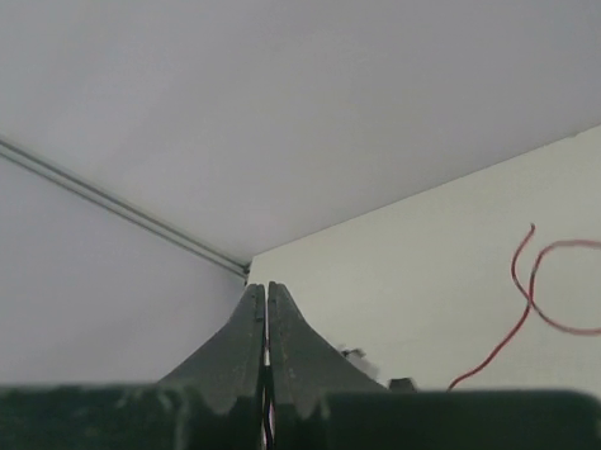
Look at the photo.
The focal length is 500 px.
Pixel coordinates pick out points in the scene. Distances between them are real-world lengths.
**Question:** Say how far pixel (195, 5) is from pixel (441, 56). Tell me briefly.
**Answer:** Straight-line distance, pixel (195, 5) to pixel (441, 56): 30.0 centimetres.

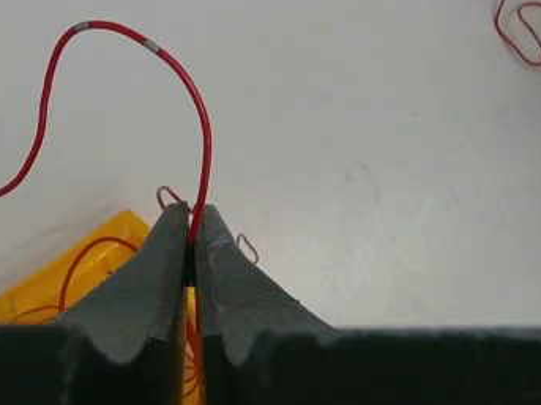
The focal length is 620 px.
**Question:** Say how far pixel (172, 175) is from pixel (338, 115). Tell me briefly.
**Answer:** Straight-line distance, pixel (172, 175) to pixel (338, 115): 15.0 centimetres.

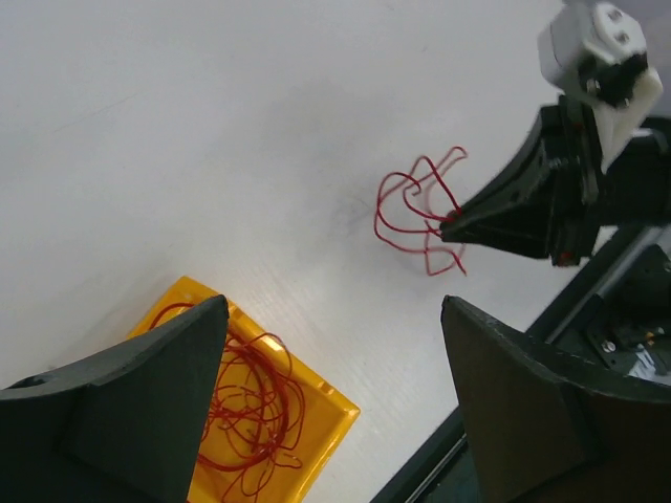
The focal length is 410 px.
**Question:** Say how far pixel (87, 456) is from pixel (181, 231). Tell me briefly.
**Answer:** Straight-line distance, pixel (87, 456) to pixel (181, 231): 33.4 centimetres.

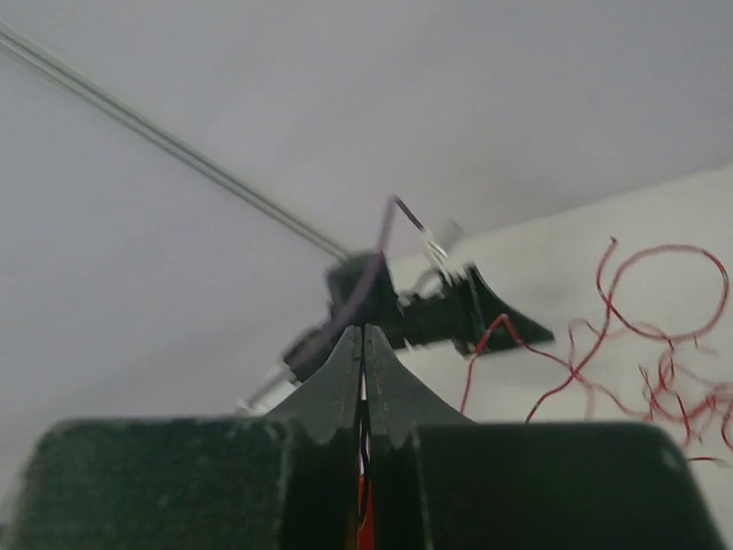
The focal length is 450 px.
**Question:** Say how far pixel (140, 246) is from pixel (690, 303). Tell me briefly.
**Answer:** Straight-line distance, pixel (140, 246) to pixel (690, 303): 89.4 centimetres.

